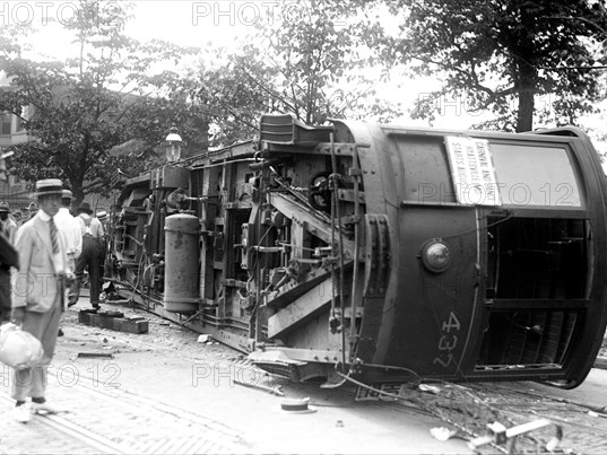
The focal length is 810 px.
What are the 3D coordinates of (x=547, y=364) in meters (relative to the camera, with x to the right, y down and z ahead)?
(2.43, 1.36, 8.02)

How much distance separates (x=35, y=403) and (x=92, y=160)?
18.0m

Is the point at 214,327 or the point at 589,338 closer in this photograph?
the point at 589,338

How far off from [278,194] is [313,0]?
26.0 ft

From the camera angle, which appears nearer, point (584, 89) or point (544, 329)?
point (544, 329)

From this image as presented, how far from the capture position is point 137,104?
25012 millimetres

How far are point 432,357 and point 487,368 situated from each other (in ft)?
2.15

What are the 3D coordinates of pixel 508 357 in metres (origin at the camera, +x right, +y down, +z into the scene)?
(2.15, 1.37, 8.46)

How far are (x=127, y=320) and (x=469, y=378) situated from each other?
707 centimetres

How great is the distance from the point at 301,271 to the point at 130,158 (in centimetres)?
1753

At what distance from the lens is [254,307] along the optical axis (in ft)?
30.8

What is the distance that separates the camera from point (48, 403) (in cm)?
709

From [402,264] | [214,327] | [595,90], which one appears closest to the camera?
[402,264]

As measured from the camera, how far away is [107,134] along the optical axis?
23980 mm

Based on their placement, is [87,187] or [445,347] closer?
[445,347]

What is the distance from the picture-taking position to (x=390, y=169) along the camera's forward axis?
23.4 ft

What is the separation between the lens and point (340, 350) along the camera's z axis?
7406 millimetres

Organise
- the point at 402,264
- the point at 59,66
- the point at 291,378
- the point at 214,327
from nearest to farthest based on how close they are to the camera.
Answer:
the point at 402,264 → the point at 291,378 → the point at 214,327 → the point at 59,66

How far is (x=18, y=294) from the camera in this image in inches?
267

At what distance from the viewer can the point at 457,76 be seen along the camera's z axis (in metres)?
17.1

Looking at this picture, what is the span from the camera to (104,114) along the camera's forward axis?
82.7ft

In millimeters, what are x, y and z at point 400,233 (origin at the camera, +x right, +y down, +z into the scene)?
(846, 49, 7008)

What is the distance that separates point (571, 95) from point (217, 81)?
7.59m
